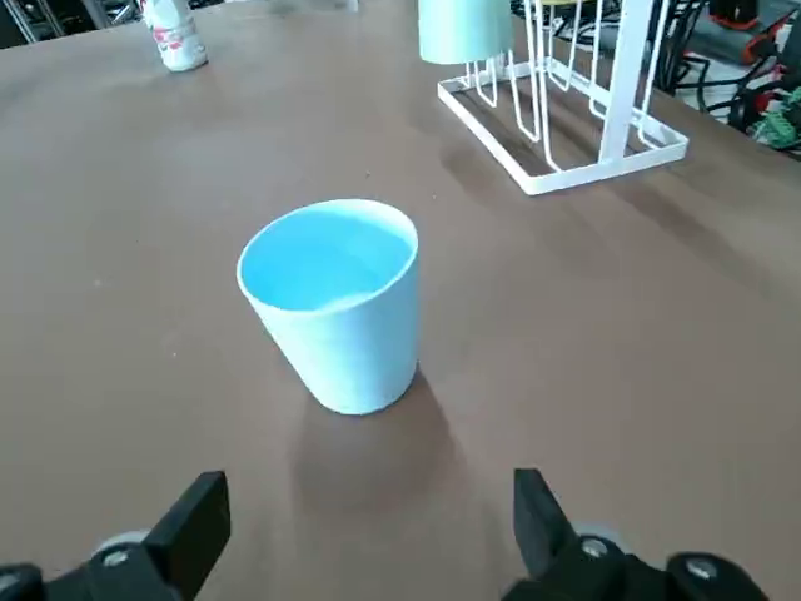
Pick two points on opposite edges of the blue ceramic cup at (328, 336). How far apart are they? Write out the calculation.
Actual size ≈ 10.0 cm
Opposite edges: (326, 202), (330, 410)
Size in pixels = √((330 − 326)² + (410 − 202)²) = 208 px
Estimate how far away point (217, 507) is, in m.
0.131
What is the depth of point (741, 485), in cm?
19.3
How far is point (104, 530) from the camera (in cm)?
21.2
